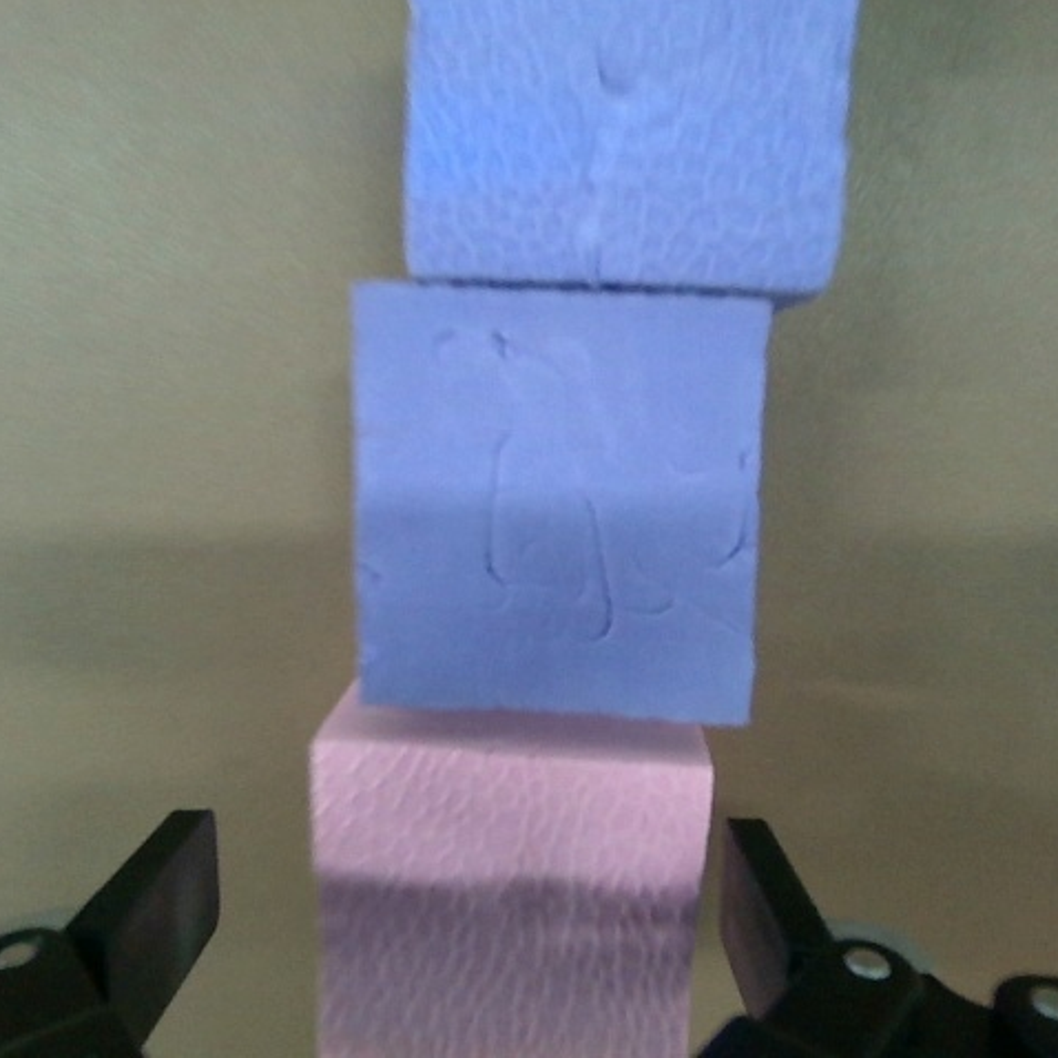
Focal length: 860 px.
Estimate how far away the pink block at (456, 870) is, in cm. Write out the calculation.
True span ~ 6.2 cm
Edge pixels: (315, 870), (702, 870)
Span in pixels = 702 - 315 = 387 px
Depth = focal length * true span / span in pixels = 860 * 6.2 / 387 = 13.8 cm
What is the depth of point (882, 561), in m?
0.180
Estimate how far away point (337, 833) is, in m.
0.137
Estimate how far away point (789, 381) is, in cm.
17.4
